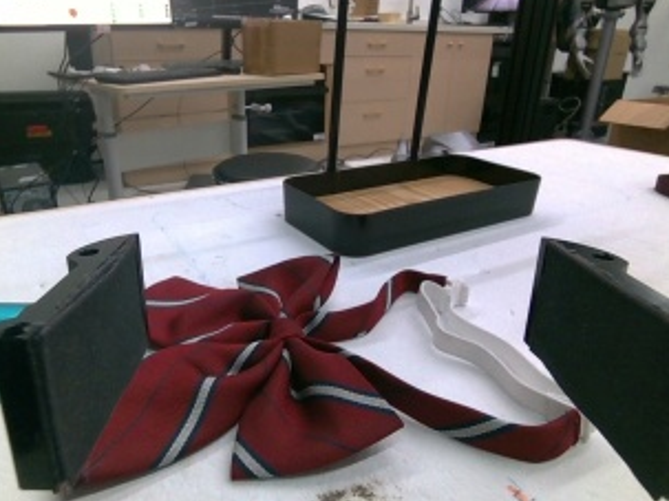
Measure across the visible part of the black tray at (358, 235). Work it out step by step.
True size: about 20.0 cm
Edge pixels: (288, 221), (537, 187)
Apparent size = sqrt((537 - 288)^2 + (221 - 187)^2) = 251 px
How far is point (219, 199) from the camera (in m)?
0.419
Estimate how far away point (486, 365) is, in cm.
20.5
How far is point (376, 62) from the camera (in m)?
2.880
